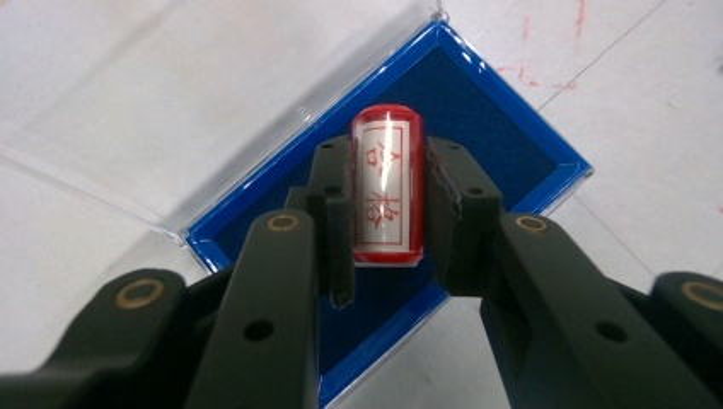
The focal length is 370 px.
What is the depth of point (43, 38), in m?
0.172
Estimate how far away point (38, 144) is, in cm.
16.5
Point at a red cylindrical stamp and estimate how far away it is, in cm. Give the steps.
Position in the image: (387, 142)
Opposite edges: (387, 104), (387, 263)
Span in the image = 263 - 104 = 159 px
Physical span ~ 4.6 cm
Distance from the camera = focal length * physical span / span in the image = 370 * 4.6 / 159 = 10.7 cm
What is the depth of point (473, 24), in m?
0.161
